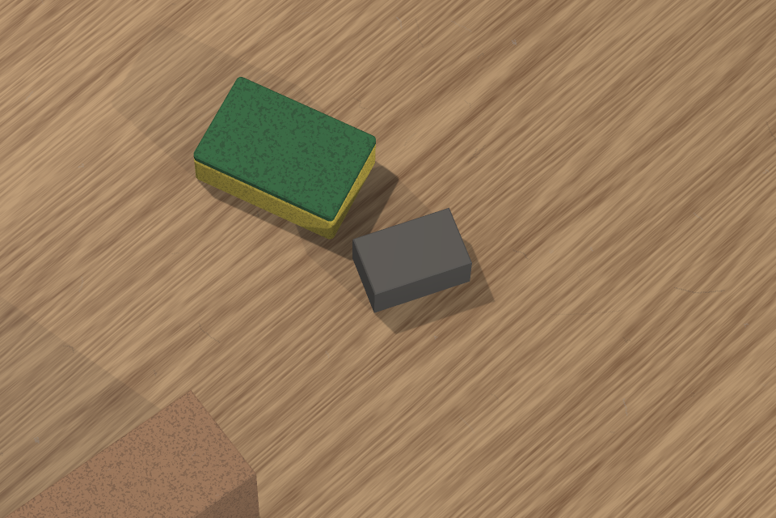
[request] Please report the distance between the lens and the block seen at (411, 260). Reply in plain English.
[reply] 150 cm from the camera.
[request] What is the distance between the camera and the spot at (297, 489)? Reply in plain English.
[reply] It's 147 cm away.
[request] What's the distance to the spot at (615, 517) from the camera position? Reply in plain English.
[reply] Depth: 147 cm.
